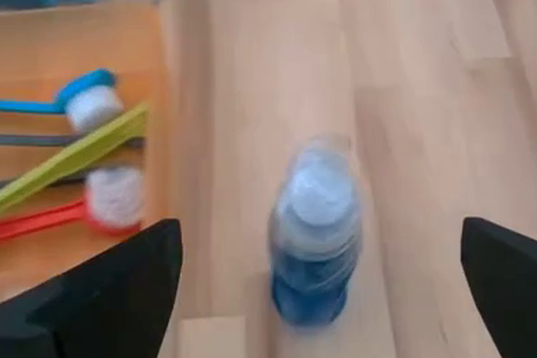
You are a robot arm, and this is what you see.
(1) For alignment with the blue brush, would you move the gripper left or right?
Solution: left
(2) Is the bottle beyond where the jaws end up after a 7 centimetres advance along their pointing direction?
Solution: no
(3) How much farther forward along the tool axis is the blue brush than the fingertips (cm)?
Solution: 21.7
